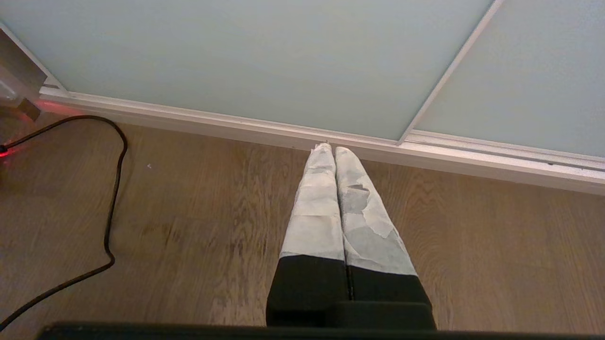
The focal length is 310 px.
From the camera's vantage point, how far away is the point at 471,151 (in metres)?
0.77

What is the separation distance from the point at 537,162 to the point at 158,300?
0.97 metres

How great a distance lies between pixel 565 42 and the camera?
0.48 meters

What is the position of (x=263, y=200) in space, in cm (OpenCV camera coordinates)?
(-10.0, 7.1, 74.4)

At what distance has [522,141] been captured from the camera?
0.71 metres

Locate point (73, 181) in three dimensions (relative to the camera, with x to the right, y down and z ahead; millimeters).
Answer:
(-555, 24, 724)

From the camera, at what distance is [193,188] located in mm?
743

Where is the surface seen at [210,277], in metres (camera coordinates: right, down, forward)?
(-0.203, 0.231, 0.660)

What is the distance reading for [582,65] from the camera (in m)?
0.51

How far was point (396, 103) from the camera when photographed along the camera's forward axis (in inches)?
25.06

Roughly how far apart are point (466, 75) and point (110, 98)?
80.2cm

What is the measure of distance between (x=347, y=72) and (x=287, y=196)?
0.33 metres

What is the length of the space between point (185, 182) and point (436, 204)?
2.096 feet

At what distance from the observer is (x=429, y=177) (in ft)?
2.69

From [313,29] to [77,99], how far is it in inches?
24.91

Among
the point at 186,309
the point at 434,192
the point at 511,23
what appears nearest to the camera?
the point at 511,23

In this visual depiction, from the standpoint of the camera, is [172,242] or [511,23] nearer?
[511,23]

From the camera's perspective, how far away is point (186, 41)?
1.825ft

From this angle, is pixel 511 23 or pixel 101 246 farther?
pixel 101 246

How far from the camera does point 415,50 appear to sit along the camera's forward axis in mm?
516

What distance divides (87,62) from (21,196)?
13.98 inches

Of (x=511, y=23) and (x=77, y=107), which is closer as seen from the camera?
(x=511, y=23)

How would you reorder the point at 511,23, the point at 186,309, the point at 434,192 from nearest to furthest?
the point at 511,23 < the point at 186,309 < the point at 434,192
